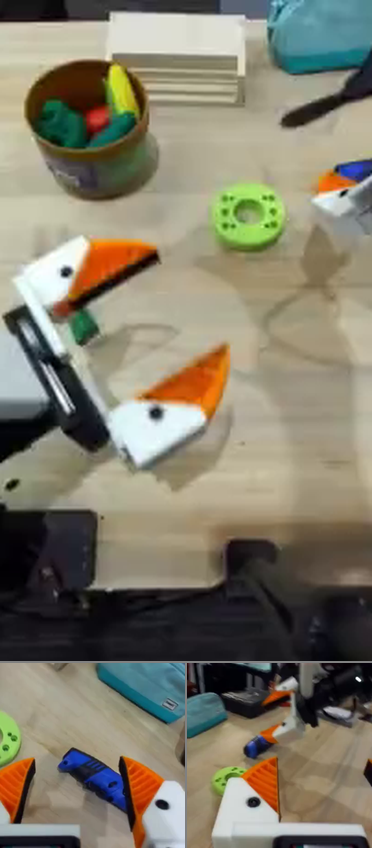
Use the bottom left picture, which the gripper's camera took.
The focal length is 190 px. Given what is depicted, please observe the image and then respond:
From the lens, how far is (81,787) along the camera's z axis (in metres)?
0.32

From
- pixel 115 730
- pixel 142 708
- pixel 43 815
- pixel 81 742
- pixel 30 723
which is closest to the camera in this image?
pixel 43 815

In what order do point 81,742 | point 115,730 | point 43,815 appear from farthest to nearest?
point 115,730
point 81,742
point 43,815

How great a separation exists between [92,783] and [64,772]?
5.2cm

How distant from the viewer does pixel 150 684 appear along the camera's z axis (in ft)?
1.28

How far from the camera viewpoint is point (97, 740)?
0.36 metres

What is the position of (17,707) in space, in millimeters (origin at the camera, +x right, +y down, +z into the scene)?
(-128, -81, 306)

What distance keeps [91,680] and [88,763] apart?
0.20 metres

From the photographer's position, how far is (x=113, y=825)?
0.33m

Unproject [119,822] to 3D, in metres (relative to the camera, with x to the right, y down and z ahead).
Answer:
(0.046, 0.117, 0.336)

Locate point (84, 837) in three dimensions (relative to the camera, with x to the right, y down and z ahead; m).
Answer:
(-0.014, 0.129, 0.300)

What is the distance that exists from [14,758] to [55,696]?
0.466 ft

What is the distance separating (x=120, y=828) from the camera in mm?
334

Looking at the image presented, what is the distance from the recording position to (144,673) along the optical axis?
1.243 ft

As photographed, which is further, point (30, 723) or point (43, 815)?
point (30, 723)

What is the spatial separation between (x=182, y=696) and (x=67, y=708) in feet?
0.79

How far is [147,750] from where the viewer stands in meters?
0.41

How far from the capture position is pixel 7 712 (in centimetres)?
29.6

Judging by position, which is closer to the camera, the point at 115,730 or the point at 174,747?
the point at 115,730

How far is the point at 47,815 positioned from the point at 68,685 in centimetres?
24.7

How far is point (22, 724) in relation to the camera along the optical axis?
30.3 centimetres

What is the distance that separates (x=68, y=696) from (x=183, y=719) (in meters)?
0.30

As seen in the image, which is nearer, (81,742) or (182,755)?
(81,742)
